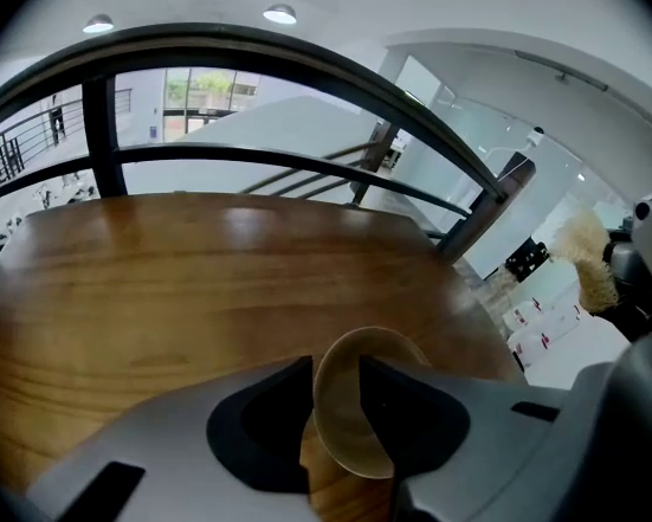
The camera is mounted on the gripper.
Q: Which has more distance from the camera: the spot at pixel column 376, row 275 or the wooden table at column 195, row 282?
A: The spot at pixel column 376, row 275
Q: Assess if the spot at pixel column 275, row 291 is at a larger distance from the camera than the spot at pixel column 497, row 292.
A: No
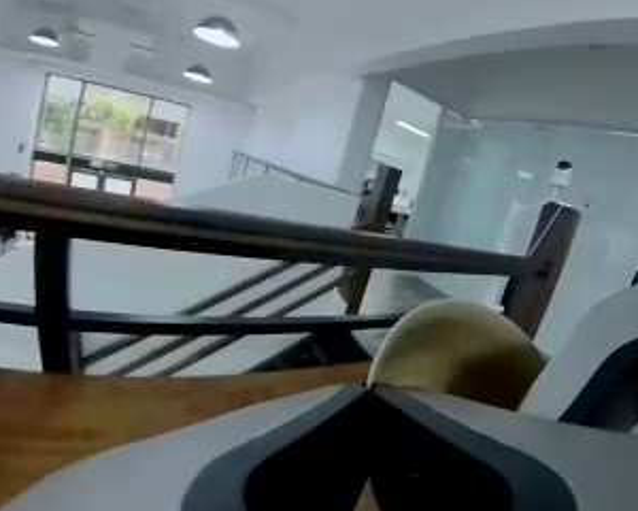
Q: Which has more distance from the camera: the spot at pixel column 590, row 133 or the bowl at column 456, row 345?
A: The spot at pixel column 590, row 133
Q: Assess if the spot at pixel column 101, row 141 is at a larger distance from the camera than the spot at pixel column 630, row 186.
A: Yes
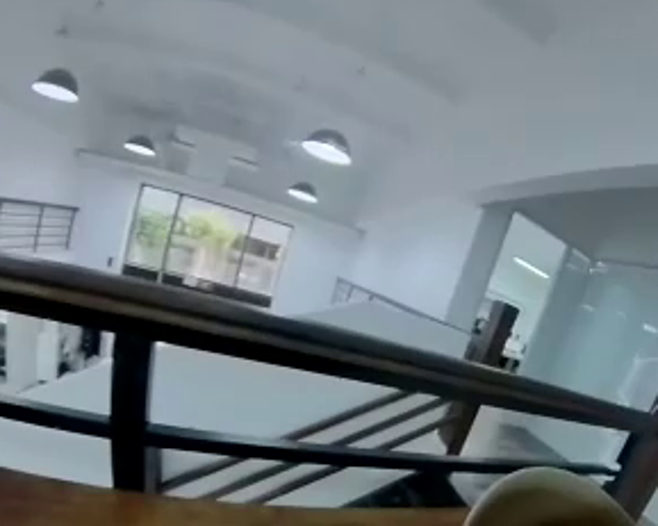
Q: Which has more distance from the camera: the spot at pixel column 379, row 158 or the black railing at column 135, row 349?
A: The spot at pixel column 379, row 158
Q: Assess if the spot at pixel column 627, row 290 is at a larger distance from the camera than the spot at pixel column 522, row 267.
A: No
